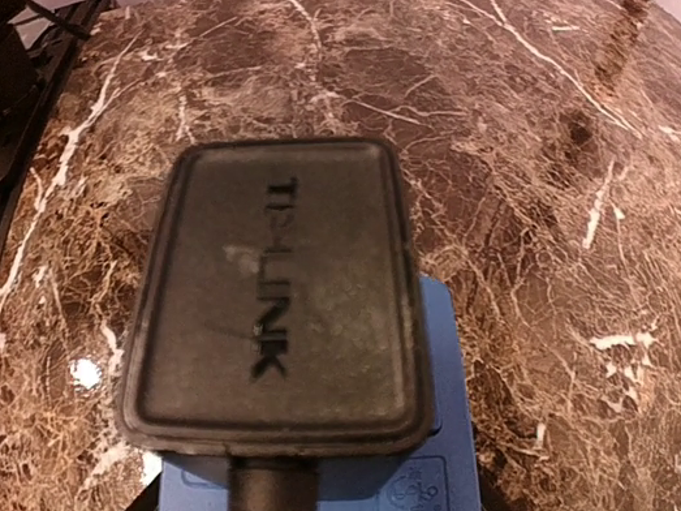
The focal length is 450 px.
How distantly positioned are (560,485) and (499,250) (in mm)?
113

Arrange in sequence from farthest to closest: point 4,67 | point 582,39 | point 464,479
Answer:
point 582,39 > point 4,67 > point 464,479

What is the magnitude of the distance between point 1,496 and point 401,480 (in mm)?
180

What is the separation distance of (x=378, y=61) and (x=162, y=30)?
19.7 centimetres

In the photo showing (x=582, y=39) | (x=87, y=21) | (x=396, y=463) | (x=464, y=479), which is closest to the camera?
(x=396, y=463)

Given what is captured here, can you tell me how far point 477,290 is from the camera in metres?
0.20

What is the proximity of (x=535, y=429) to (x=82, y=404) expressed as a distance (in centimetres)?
19.2

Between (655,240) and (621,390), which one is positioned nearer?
(621,390)

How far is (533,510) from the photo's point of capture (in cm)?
7.1

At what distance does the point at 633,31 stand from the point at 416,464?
0.51m

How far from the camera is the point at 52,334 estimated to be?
181mm

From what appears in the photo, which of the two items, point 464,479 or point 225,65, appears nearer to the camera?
point 464,479

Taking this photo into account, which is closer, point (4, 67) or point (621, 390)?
point (621, 390)

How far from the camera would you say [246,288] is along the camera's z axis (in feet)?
0.20

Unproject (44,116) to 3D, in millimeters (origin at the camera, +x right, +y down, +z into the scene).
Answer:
(-223, -107, 277)

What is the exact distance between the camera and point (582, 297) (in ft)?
0.64

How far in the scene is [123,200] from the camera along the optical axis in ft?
0.75

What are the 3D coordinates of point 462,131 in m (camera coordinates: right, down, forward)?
(0.075, -0.076, 0.260)

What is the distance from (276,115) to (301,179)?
0.21 m

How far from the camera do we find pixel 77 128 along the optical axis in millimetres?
266

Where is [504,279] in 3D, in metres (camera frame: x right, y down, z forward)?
(0.078, 0.011, 0.202)

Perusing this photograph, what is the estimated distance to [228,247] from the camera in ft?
0.22

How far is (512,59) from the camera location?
0.31 metres
